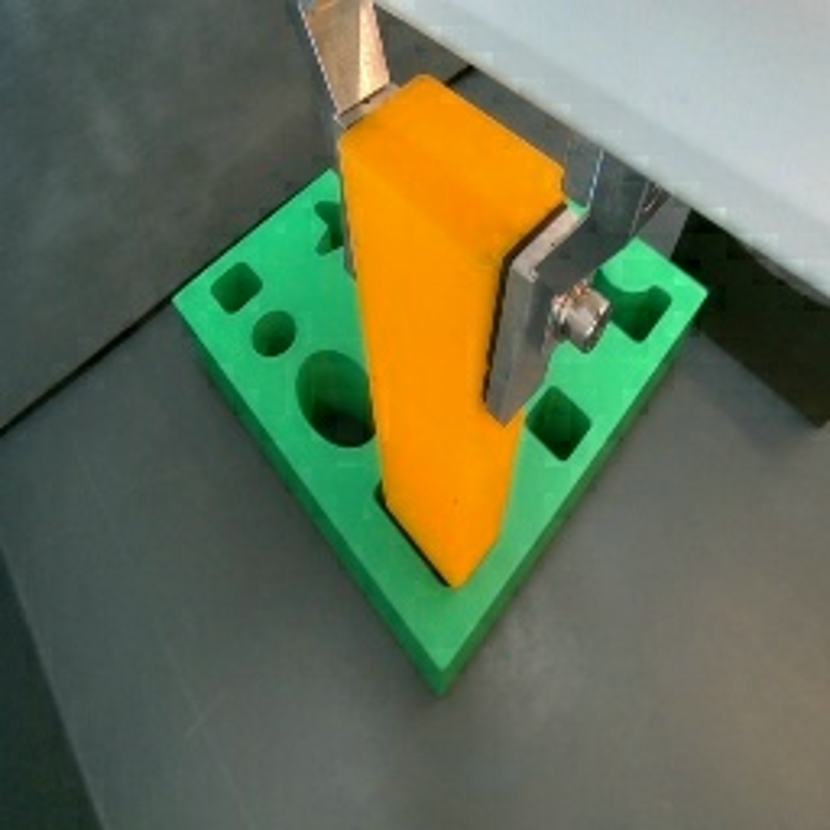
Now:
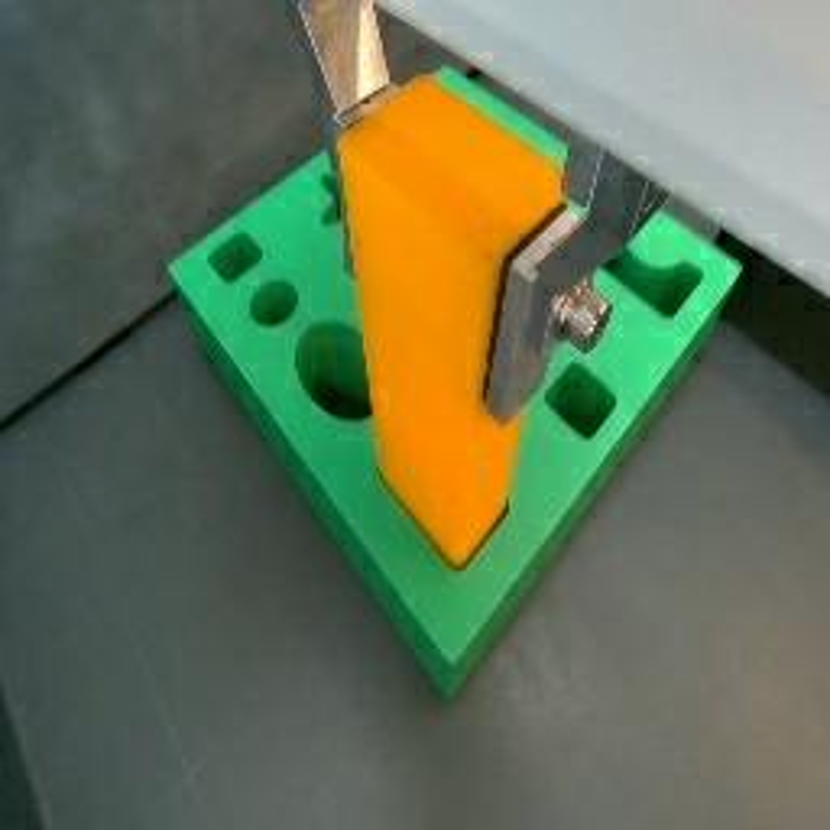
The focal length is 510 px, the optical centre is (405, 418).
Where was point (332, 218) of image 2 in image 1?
[328, 247]
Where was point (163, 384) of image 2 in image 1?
[174, 392]
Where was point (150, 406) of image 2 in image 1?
[163, 414]
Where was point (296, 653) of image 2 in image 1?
[296, 635]
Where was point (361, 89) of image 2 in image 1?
moved
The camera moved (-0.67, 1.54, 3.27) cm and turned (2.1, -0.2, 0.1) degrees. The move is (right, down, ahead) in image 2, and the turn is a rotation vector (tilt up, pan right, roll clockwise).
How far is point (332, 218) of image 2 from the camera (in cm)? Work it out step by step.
Same point in image 1: (328, 247)
Lens distortion: small, but non-square pixels can throw off triangulation
Estimated depth ≈ 29.7 cm
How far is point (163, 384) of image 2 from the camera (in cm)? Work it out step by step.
Same point in image 1: (174, 392)
Lens distortion: small
Without the rotation = (174, 392) rotated by (-2.1, 0.2, -0.1) degrees = (176, 411)
Parallax in y = 411 - 384 = 27 px
Pixels from centre = 411 - 418 = -7 px
Depth = (focal length · move down - pixels from centre · move ahead) / parallax = (510 · 1.54 - (-7) · 3.27) / 27 = (785.4 - (-22.89)) / 27 = 808.29 / 27 = 29.9 cm
